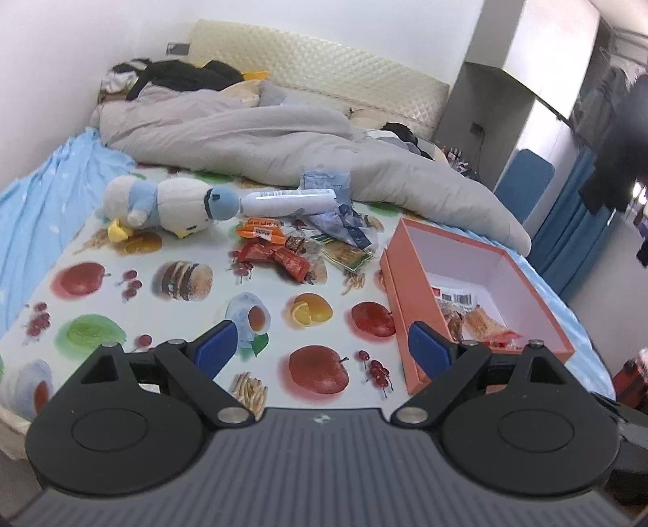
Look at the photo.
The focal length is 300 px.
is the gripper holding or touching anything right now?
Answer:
no, nothing
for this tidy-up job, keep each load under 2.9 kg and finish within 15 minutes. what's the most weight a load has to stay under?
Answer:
2.9 kg
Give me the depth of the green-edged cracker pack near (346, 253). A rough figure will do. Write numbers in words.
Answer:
sixty-five centimetres
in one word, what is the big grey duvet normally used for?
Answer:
warmth
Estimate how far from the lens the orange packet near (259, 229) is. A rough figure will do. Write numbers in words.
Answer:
fifty-eight centimetres
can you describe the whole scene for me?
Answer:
a bed with a fruit-print sheet has a plush toy, a white tube-shaped item and a bunch of colourful packets lying on it. an open orange box with a few packets inside sits on the right, and a rumpled grey duvet is pushed up towards the padded headboard. there are cabinets and hanging clothes off to the right.
